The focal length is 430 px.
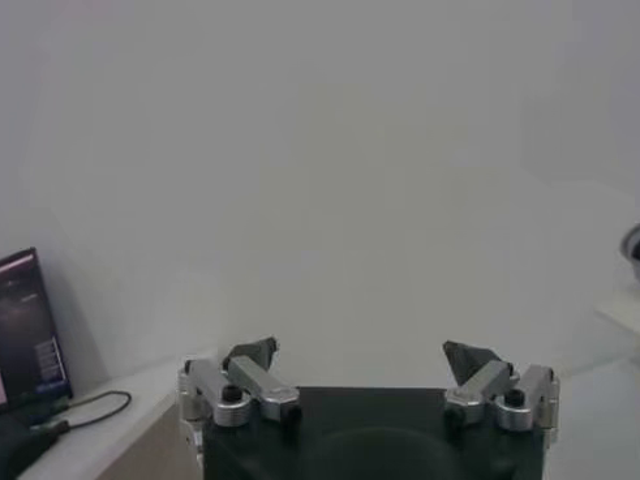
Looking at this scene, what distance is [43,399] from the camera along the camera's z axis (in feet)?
2.415

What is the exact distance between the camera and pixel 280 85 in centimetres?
66.0

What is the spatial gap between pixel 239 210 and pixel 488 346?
0.440 m

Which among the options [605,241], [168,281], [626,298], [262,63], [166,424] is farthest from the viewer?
[168,281]

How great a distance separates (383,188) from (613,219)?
0.326 m

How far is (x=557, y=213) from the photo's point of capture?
59.5 centimetres

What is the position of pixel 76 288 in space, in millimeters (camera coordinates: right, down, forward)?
(-429, 86, 776)

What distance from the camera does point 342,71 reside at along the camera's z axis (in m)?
0.638

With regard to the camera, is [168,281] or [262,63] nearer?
[262,63]

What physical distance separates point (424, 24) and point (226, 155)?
1.160ft

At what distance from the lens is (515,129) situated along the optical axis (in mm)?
595

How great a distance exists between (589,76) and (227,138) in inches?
20.92

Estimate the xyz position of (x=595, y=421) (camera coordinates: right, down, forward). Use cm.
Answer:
(32.3, 21.3, 48.0)

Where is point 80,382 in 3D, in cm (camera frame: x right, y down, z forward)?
(-43.2, 25.8, 79.1)

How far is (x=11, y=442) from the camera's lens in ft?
1.563

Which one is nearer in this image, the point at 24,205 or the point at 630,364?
the point at 630,364

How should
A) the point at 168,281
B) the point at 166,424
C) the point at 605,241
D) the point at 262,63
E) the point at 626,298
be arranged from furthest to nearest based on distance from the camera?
the point at 168,281
the point at 262,63
the point at 605,241
the point at 166,424
the point at 626,298

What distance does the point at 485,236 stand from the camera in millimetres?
619

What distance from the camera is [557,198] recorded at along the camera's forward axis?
593 millimetres

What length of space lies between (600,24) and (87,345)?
95.1 centimetres

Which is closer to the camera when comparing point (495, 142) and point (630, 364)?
point (630, 364)

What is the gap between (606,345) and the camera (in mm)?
597

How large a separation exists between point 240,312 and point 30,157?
17.88 inches
